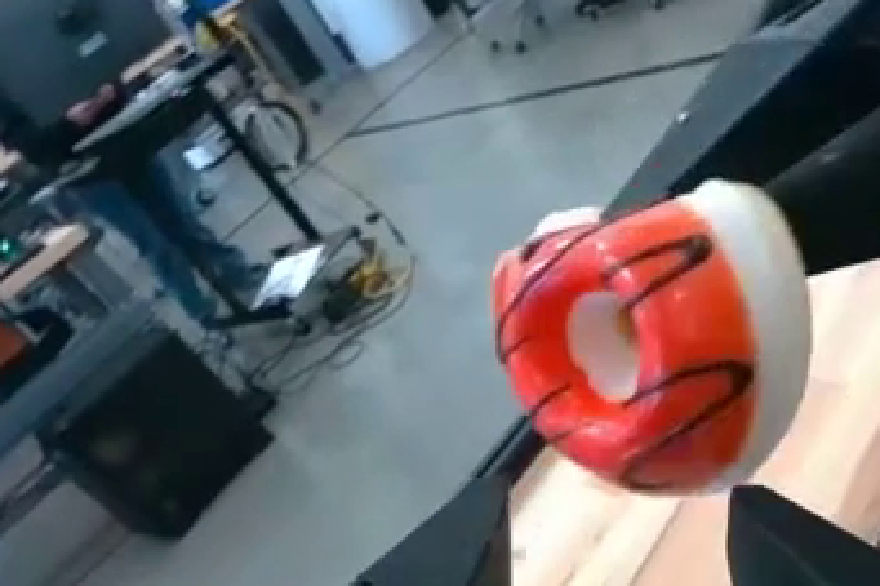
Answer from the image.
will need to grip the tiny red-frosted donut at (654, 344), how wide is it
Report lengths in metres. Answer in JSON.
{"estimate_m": 0.040}
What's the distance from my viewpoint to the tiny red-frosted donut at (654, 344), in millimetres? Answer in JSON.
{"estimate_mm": 94}
